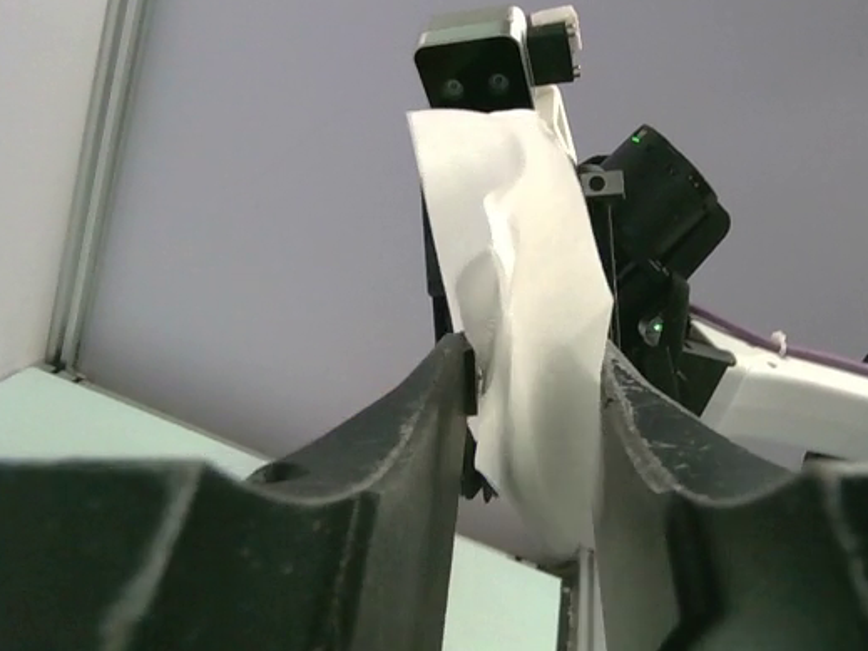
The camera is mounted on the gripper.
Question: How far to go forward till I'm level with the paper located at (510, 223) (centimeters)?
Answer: Around 2.3 cm.

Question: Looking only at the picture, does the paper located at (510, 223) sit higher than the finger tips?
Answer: Yes.

